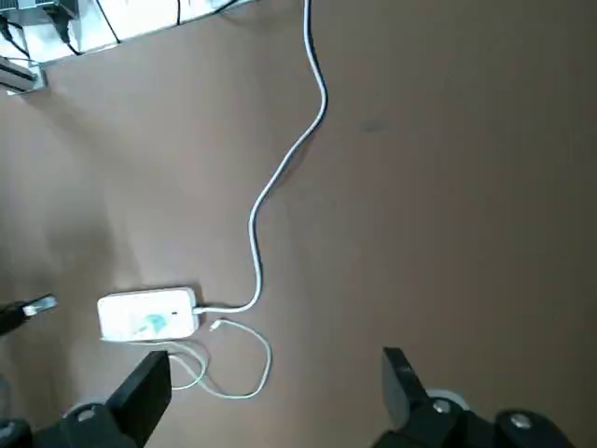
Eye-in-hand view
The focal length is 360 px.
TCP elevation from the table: 0.49m
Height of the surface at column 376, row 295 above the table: 0.00m
